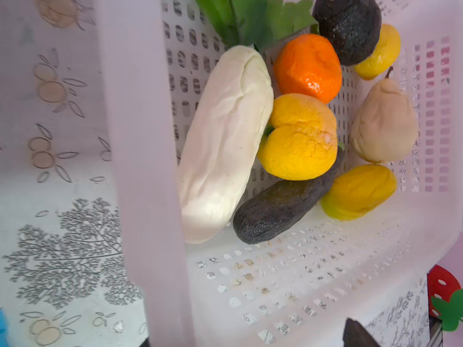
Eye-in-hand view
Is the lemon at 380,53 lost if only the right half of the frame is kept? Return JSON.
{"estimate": "no"}
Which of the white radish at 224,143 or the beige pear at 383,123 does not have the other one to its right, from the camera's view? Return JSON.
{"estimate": "the beige pear"}
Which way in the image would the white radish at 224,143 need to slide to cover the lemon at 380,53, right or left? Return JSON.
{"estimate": "right"}
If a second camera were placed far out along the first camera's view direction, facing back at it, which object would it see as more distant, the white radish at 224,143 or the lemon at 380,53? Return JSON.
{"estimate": "the white radish"}
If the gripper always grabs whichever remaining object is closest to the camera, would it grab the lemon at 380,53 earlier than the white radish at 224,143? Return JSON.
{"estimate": "no"}
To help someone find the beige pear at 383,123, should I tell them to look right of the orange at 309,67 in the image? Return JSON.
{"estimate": "yes"}
